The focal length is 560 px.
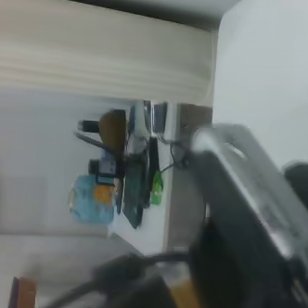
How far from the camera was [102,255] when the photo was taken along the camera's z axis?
3345 millimetres

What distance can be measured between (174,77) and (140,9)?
155 millimetres

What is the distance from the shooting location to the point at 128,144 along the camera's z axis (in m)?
2.513

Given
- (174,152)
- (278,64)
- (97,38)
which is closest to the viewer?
(278,64)

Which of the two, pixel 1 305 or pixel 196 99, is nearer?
pixel 196 99

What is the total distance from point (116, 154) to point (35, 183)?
85.6 cm

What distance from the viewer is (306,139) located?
23.34 inches

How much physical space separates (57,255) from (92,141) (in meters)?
0.858

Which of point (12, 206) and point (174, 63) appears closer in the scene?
point (174, 63)

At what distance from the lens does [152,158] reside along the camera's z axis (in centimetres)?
196.2

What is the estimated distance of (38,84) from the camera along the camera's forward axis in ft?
3.473

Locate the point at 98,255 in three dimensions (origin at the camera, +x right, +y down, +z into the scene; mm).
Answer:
(-328, 596, 3343)

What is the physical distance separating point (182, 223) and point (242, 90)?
3.311 feet

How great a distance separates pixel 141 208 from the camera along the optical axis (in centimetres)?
209.3

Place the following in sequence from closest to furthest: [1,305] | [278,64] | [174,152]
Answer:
[278,64] < [174,152] < [1,305]

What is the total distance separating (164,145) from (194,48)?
76.6 cm

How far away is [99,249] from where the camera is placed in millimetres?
3342

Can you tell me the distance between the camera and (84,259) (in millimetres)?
3338

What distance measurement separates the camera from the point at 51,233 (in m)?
3.306

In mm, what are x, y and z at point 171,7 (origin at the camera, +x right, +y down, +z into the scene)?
(33, -277, 1066)

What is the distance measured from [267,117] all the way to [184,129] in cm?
101.2

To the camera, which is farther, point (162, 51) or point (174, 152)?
point (174, 152)

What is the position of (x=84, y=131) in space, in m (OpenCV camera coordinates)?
(-0.360, -0.118, 2.931)
